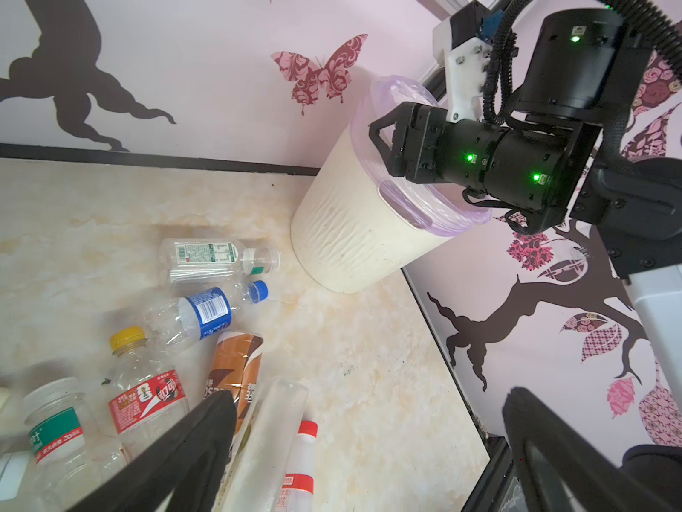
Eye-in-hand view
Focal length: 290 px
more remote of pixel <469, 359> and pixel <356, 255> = pixel <469, 359>
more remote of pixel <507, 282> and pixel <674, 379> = pixel <507, 282>
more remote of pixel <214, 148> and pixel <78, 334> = pixel <214, 148>
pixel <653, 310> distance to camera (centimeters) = 17.1
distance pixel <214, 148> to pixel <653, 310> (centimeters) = 64.9
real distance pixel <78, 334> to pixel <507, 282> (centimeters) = 70.5
